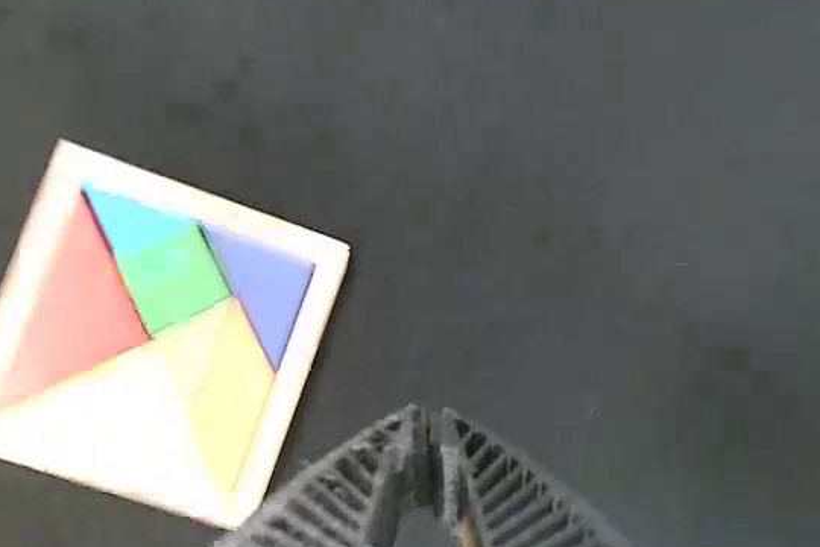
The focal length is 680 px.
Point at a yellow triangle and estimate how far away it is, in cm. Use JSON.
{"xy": [227, 406], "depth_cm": 27.8}
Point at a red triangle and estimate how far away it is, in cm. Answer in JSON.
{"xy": [84, 322], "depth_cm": 27.1}
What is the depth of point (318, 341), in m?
0.284
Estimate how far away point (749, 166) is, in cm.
31.5
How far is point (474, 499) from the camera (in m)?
0.109
